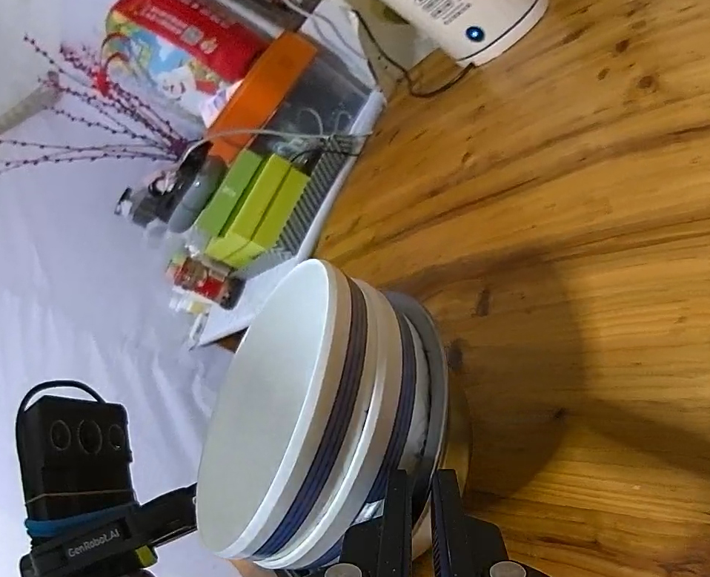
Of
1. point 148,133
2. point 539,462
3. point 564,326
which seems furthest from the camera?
point 148,133

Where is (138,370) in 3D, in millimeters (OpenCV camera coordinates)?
(-619, 207, 1175)

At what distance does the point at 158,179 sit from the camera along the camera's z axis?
2.498ft

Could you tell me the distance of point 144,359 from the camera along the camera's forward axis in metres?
1.188

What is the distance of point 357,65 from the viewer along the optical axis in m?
0.824

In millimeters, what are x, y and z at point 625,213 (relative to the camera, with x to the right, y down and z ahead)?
(136, -43, 203)

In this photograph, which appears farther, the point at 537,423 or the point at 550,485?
the point at 537,423

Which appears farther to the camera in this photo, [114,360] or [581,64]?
[114,360]

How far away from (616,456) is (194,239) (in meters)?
1.005

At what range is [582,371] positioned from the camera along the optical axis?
18.4 cm

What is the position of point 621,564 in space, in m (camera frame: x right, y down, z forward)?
(0.096, 0.097, 0.122)

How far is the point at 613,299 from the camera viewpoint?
0.186 metres

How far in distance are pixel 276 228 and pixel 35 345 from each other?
2.841ft

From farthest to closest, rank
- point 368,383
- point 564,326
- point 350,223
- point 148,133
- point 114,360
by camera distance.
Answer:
point 114,360 > point 148,133 > point 350,223 > point 564,326 > point 368,383

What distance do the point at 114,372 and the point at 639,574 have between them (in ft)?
4.259

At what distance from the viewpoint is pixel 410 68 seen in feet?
2.326

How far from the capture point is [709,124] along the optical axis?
0.578ft

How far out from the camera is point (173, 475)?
117.5 cm

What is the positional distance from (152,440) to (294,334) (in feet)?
3.959

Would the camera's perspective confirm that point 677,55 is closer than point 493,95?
Yes

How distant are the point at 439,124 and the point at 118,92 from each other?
906 mm

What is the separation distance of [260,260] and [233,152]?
209 mm

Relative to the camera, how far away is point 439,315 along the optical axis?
29.8 centimetres
